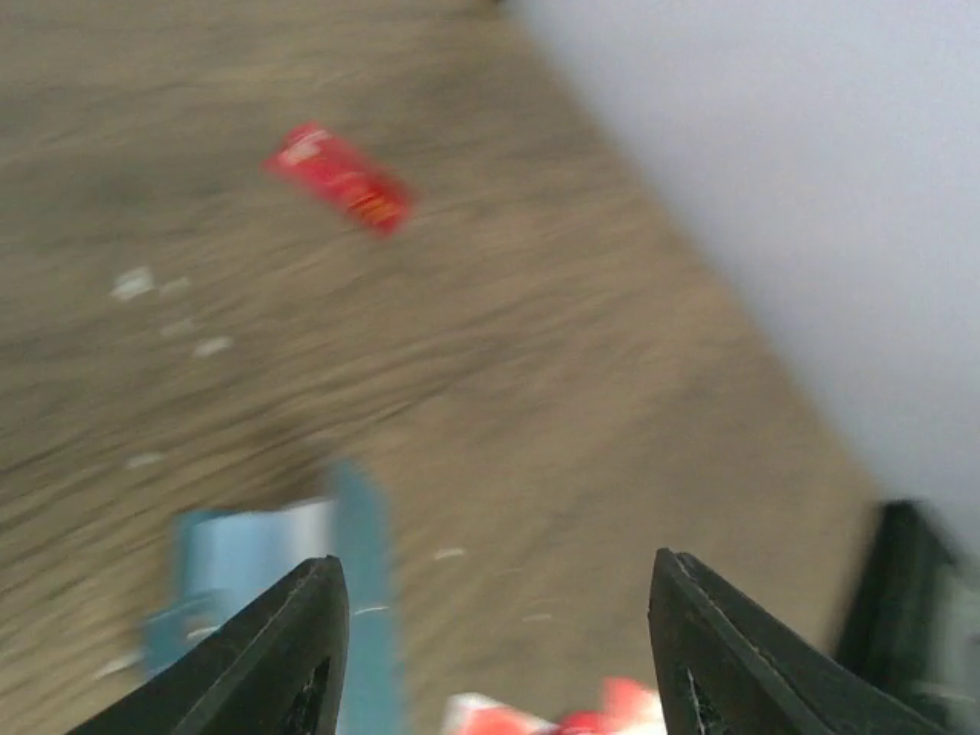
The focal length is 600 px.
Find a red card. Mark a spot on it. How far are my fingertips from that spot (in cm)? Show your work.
Where the fingertips would meet: pixel (500, 591), depth ≈ 9.5 cm
Red card: pixel (314, 160), depth ≈ 37.5 cm
Ahead = object depth - fingertip depth = 37.5 - 9.5 = 28.0 cm
Right of the fingertips ≈ -11.5 cm
Down from the fingertips ≈ -16.8 cm
Total distance = sqrt(ahead^2 + right^2 + down^2) = sqrt(28.0^2 + (-11.5)^2 + (-16.8)^2) = 34.6 cm
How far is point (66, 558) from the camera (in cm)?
21.5
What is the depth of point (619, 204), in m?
0.57
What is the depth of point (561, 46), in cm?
67.6
